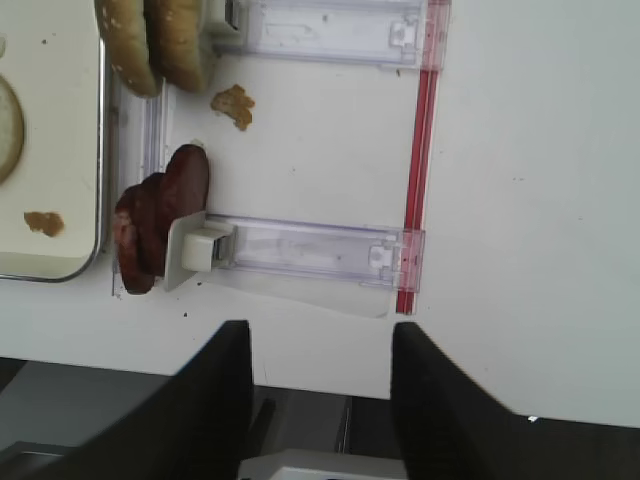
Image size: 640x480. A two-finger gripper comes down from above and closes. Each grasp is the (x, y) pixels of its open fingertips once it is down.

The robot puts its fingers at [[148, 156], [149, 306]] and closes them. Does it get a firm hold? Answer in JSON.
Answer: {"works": true}

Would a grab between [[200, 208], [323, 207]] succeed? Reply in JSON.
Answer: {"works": false, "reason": "finger_hits_object"}

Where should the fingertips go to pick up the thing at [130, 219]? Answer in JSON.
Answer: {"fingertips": [[110, 244], [230, 199]]}

